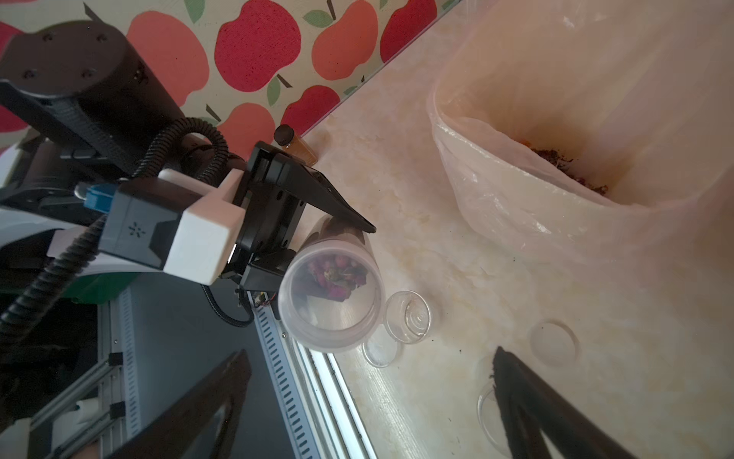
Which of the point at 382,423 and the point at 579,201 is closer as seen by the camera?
the point at 579,201

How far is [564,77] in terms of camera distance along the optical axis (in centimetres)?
29.7

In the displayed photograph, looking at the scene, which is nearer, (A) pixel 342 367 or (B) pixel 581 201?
(B) pixel 581 201

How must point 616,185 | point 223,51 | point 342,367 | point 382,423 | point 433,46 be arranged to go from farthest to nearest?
point 433,46 > point 223,51 > point 342,367 > point 382,423 > point 616,185

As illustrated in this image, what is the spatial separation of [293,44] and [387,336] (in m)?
0.591

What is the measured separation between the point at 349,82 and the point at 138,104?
0.634m

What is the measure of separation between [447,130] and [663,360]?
0.399 metres

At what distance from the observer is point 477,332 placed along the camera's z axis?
40.3cm

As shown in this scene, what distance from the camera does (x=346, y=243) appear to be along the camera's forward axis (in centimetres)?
13.9

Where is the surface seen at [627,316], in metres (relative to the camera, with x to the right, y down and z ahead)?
(0.352, 0.121, 0.350)

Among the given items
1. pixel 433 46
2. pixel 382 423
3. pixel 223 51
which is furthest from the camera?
pixel 433 46

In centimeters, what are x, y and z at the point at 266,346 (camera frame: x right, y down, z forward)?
(-20.7, 23.5, 51.8)

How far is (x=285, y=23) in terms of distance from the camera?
526mm

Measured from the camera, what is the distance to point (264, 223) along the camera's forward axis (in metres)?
0.190

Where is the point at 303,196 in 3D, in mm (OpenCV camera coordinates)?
(-48, -17, 189)

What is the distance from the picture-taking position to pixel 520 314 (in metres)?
0.391

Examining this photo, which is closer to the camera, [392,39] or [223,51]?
[223,51]

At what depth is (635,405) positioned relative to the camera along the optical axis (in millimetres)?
322

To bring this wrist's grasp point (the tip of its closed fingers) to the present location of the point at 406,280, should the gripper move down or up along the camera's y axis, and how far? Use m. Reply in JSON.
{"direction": "down", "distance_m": 0.049}

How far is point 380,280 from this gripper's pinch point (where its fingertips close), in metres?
0.045

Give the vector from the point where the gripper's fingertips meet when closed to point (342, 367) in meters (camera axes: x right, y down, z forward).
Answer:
(-0.047, 0.190, 0.360)

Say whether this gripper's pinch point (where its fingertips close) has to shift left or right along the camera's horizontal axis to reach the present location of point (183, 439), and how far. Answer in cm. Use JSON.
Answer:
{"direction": "left", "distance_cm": 4.9}

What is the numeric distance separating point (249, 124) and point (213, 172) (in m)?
0.530

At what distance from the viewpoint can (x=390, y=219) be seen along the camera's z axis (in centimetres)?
51.4

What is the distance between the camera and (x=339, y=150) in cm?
61.3

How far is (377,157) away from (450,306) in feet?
1.062

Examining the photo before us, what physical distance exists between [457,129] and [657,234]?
0.522 ft
